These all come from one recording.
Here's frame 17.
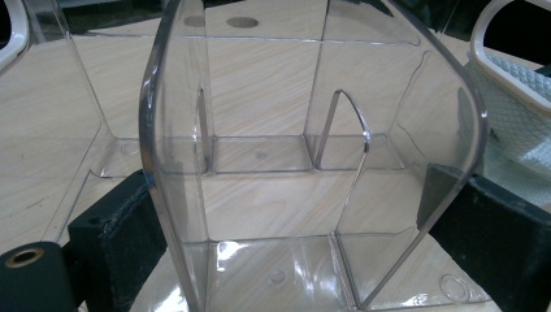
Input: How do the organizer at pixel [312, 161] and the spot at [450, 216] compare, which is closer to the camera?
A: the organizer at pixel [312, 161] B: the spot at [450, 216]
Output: B
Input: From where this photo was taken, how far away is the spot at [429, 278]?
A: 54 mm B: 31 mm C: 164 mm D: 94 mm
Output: C
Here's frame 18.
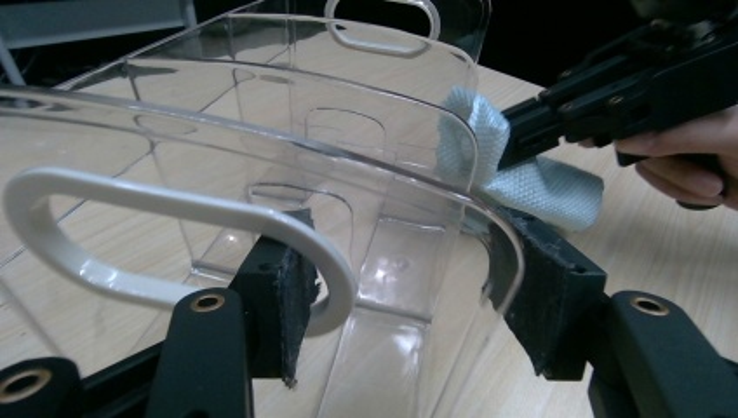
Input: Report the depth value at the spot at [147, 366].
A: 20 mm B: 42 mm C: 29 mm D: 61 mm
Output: D
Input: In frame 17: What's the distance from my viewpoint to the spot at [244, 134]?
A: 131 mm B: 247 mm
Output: B
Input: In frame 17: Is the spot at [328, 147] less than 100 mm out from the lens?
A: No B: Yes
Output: A
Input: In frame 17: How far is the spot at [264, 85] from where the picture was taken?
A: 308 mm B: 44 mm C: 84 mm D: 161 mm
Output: A
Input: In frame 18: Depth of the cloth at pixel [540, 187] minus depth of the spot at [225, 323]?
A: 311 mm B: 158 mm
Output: B
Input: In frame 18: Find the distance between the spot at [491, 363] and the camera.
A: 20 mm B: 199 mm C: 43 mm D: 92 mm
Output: B
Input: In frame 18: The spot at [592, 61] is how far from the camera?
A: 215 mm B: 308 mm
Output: A
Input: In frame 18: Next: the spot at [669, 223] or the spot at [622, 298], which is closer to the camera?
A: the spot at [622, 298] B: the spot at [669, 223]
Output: A
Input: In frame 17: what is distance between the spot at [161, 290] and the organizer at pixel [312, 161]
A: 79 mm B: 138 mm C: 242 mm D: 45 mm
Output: B
